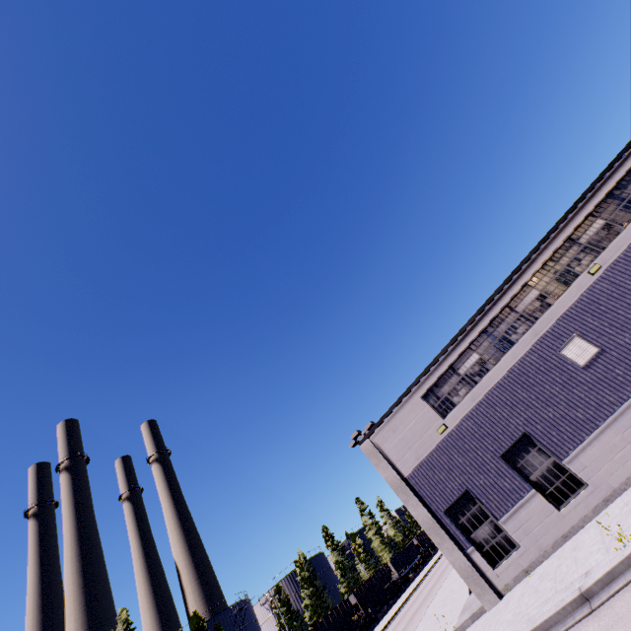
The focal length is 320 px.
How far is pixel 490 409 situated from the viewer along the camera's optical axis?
46.2 ft

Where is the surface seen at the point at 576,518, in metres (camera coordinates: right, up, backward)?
(9.62, -7.48, -11.64)

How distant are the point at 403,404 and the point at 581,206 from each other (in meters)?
12.2

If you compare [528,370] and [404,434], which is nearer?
[528,370]

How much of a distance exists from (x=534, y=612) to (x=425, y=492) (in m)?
5.70

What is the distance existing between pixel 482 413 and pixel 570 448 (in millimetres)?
3158

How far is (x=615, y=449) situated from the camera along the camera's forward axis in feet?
37.9

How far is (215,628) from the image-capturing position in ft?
133

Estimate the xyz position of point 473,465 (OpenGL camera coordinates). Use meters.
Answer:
(6.95, -6.60, -13.85)

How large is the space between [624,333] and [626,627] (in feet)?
32.7

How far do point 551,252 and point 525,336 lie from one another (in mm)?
4063

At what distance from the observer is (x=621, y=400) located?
11.8 meters

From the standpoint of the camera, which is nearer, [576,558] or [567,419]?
[576,558]

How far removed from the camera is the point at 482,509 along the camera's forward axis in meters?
13.4

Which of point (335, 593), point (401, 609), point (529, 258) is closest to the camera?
point (529, 258)

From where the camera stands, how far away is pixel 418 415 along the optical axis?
1571 cm

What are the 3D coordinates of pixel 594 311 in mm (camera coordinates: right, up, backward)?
(11449, 182, -12969)

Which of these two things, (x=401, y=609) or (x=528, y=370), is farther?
(x=401, y=609)

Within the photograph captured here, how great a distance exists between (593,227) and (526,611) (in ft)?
48.4

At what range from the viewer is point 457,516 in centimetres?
1381

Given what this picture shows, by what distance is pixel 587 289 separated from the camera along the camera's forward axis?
13289 millimetres

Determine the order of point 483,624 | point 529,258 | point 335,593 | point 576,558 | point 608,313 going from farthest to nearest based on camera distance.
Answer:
point 335,593 → point 529,258 → point 608,313 → point 483,624 → point 576,558

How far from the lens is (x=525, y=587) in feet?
36.7
